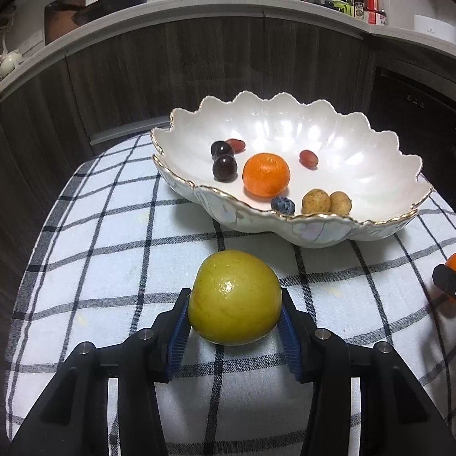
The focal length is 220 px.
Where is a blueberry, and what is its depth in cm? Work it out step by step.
Position in the image: (283, 205)
Opposite edges: (270, 201), (295, 209)
Apparent size = sqrt((295 - 270)^2 + (209 - 201)^2) = 26 px
Actual size ≈ 2.2 cm
Distance from the camera = focal length * actual size / apparent size = 220 * 2.2 / 26 = 18.6 cm
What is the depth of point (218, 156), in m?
0.234
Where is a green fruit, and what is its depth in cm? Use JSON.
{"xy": [235, 298], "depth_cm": 8.4}
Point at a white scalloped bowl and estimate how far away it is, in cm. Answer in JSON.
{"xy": [361, 162], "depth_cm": 23.3}
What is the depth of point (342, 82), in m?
0.524
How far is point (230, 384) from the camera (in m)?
0.106
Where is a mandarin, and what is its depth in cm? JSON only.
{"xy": [266, 174], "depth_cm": 18.1}
